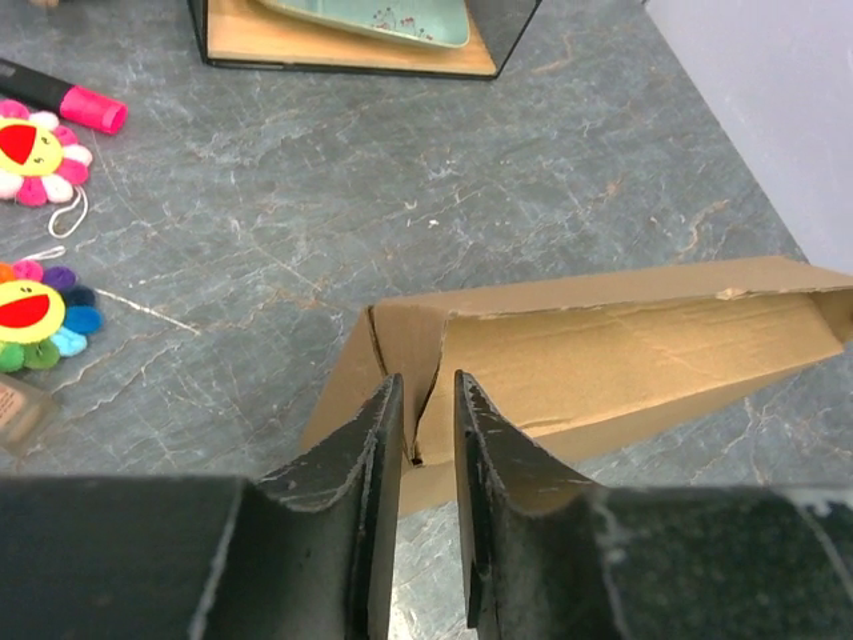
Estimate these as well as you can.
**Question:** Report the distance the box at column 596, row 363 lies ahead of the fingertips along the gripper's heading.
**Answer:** 3.8 cm

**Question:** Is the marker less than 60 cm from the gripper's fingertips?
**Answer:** yes

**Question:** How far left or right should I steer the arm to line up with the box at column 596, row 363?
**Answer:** right by 6.6 cm

